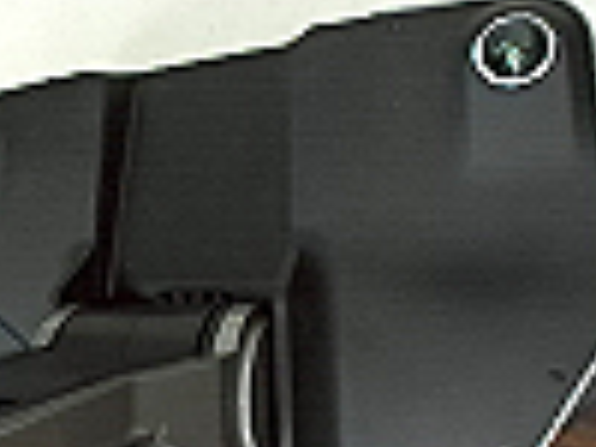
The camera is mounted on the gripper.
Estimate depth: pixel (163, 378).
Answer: I'd say 28.6 centimetres.
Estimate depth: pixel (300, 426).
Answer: I'd say 39.6 centimetres.
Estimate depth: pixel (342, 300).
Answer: I'd say 41.1 centimetres.
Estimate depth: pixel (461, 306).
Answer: I'd say 39.7 centimetres.
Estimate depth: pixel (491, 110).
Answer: I'd say 41.2 centimetres.
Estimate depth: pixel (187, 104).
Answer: I'd say 53.4 centimetres.
